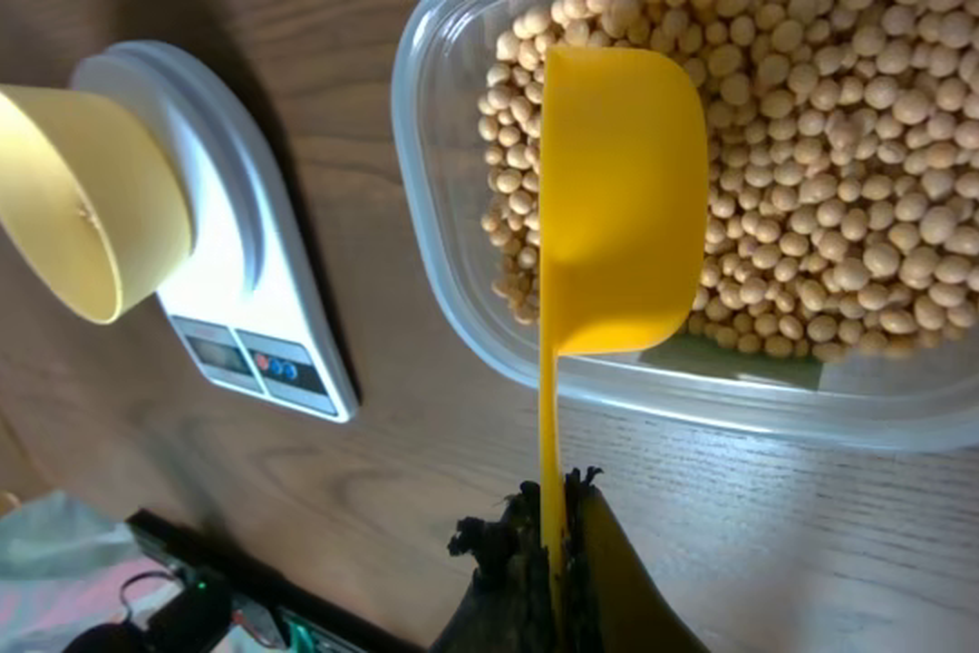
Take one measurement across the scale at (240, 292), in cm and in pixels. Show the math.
True size ≈ 21.8 cm
Edge pixels: (140, 43), (289, 406)
Size in pixels = √((289 − 140)² + (406 − 43)²) = 392 px
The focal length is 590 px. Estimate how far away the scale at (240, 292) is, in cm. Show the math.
Depth = focal length × true size ÷ size in pixels = 590 × 21.8 ÷ 392 = 32.8 cm
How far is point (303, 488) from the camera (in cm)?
46.3
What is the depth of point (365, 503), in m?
0.423
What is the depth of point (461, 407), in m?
0.320
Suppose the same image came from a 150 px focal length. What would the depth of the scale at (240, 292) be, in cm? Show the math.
Depth = focal length × true size ÷ size in pixels = 150 × 21.8 ÷ 392 = 8.3 cm
